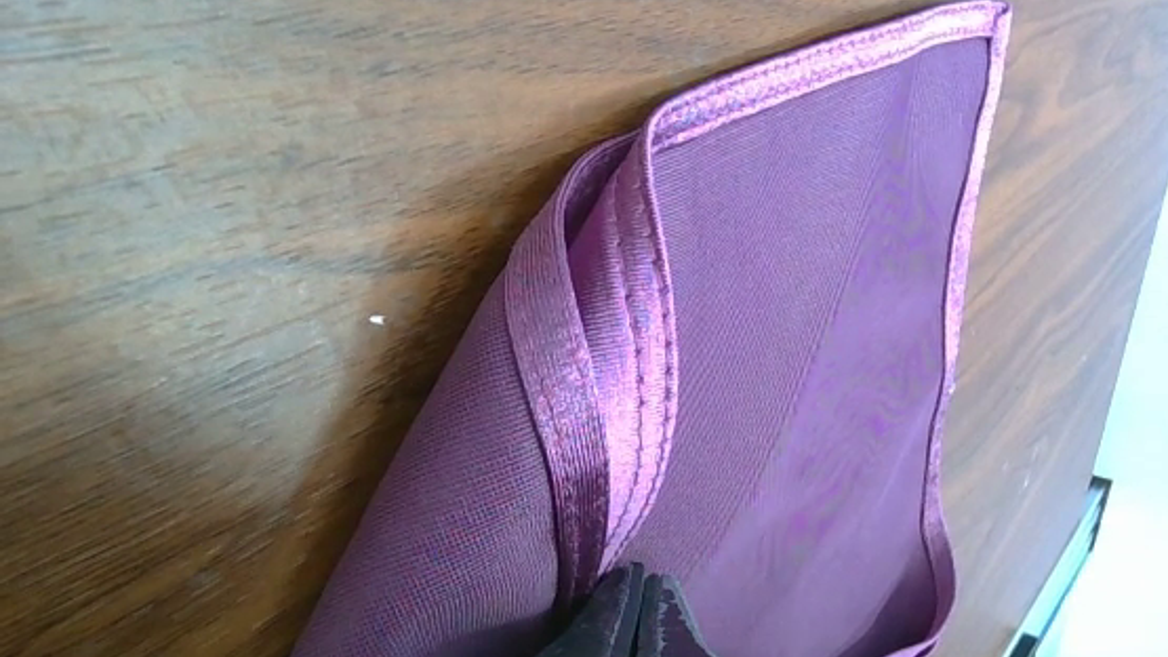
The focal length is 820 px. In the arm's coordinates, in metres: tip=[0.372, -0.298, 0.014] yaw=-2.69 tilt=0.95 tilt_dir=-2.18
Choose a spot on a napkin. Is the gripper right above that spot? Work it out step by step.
Napkin: pixel (811, 342)
Spot straight below the gripper: (620, 576)
Error right in the picture ≈ 0.061 m
Error up in the picture ≈ 0.032 m
Picture right, in the arm's axes = (cos(yaw), sin(yaw)) = (cos(-2.69), sin(-2.69)) = (-0.900, -0.436)
Picture up, in the arm's axes = (-sin(yaw), cos(yaw)) = (0.436, -0.900)
Move = error right · picture right + error up · picture up = 0.061 · (-0.900, -0.436) + 0.032 · (0.436, -0.900) = (-0.041, -0.055) m
Target = tip + move = (0.372, -0.298) + (-0.041, -0.055) = (0.331, -0.353) m
Length of the move = √((-0.041)² + (-0.055)²) = 0.069 m
Lined up (within 0.02 m)? 0.069 ≥ 0.02, so no
